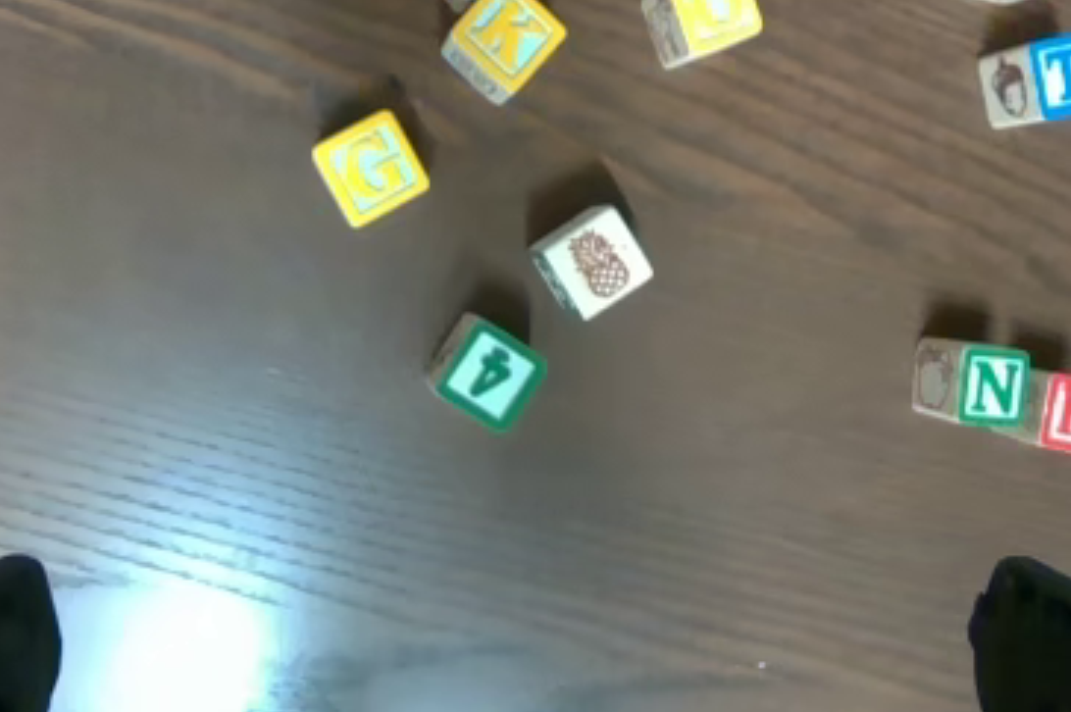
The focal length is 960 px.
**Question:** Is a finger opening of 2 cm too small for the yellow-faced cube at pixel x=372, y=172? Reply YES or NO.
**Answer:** YES.

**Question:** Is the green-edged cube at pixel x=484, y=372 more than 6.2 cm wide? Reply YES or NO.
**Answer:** NO.

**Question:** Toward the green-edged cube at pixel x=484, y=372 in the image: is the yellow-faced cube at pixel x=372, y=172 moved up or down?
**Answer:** Down.

